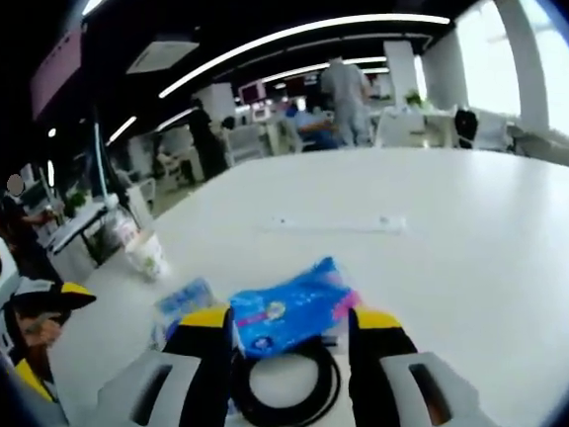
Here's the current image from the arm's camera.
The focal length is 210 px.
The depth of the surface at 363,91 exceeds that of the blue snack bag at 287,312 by 1.9 m.
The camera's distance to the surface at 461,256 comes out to 0.2 m.
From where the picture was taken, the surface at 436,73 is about 3.2 m away.
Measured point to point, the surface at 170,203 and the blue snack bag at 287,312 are 3.8 m apart.
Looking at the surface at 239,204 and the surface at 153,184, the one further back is the surface at 153,184.
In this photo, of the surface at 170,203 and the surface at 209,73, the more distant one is the surface at 209,73.
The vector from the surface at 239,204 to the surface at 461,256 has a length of 0.5 m.
